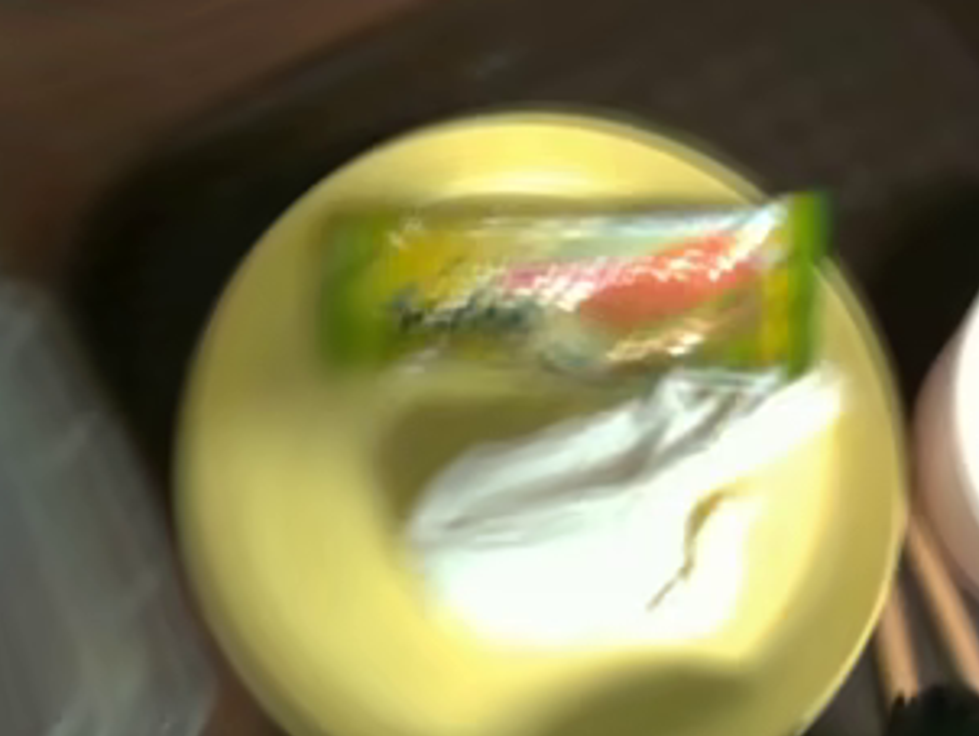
| length estimate for the wrapper | 0.13 meters |
| range to the wrapper | 0.29 meters |
| breadth of the wrapper | 0.05 meters |
| depth reading for the white scrap | 0.26 meters |
